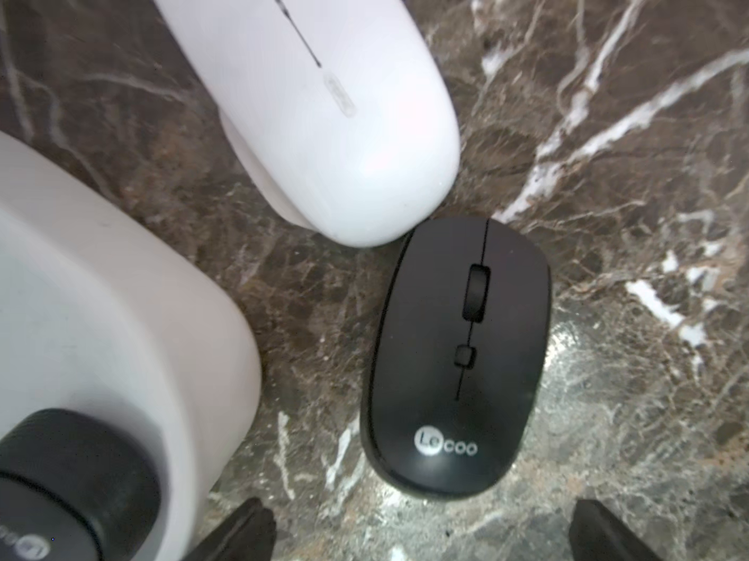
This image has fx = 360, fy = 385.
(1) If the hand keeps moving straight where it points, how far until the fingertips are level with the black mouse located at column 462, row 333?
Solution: 3.4 centimetres in the pointing direction.
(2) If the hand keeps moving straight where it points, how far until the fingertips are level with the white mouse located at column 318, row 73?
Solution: 4.6 centimetres in the pointing direction.
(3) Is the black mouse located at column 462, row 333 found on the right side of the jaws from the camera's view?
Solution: yes
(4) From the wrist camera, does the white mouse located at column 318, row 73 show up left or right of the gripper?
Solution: The white mouse located at column 318, row 73? left.
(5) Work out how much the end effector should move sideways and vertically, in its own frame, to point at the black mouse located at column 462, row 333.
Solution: It's 1.3 centimetres right and 3.3 centimetres up in the gripper's frame.
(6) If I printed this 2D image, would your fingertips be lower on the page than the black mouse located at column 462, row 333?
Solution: Yes.
